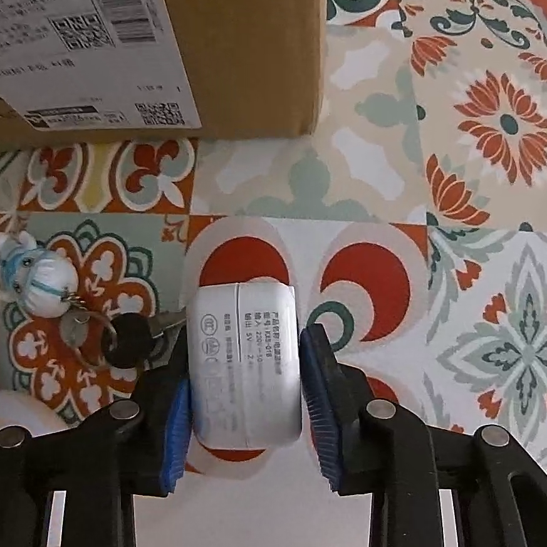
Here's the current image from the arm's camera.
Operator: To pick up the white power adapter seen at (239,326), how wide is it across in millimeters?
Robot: 28 millimeters.
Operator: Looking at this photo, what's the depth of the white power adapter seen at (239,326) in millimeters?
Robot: 93 millimeters.
